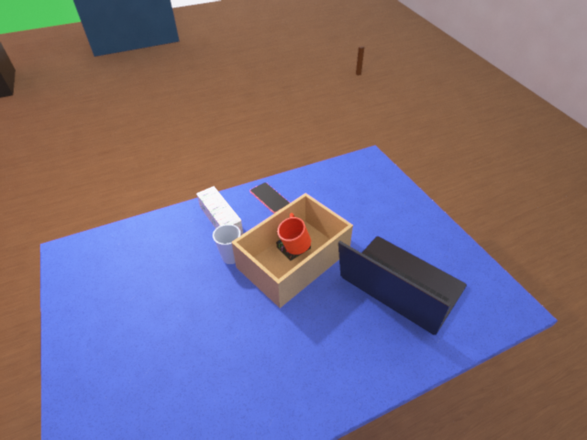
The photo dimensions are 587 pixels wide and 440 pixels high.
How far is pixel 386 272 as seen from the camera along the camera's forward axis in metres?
0.967

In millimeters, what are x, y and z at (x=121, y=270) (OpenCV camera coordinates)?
(-528, 156, 1208)

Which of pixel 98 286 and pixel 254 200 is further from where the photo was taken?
pixel 254 200

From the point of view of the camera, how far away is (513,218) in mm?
2227

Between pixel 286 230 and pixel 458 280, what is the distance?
529 mm

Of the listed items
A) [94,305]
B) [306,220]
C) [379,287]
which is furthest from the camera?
[306,220]

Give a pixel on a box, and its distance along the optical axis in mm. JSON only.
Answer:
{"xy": [217, 209], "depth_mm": 1295}

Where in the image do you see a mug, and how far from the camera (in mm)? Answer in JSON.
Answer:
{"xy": [292, 232], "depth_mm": 1239}

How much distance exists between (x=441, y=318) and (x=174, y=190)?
1887 mm

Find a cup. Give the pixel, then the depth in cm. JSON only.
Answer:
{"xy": [226, 236], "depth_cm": 121.7}

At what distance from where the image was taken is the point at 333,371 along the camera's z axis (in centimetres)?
98.1

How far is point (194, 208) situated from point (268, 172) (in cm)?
118.6

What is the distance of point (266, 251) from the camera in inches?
49.24

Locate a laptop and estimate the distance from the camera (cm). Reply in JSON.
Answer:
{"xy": [398, 287], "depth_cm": 98.1}

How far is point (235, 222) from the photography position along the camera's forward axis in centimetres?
125.3

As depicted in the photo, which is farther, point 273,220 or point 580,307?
point 580,307

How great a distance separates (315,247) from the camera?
1259 mm

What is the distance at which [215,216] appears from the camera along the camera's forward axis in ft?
4.172

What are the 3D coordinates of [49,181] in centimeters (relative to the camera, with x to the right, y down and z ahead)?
(-155.4, -24.2, 249.8)

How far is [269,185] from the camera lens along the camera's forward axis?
4.810ft

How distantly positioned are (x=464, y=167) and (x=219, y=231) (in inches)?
76.60
